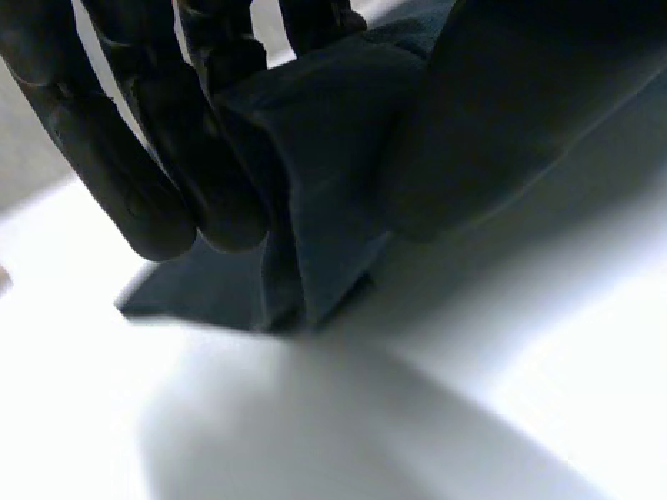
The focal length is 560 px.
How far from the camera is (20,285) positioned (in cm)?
35.9

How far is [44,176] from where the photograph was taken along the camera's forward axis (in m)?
0.598

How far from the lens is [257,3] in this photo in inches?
27.09

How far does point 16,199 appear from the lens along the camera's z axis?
0.588 m

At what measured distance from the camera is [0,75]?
1.796ft
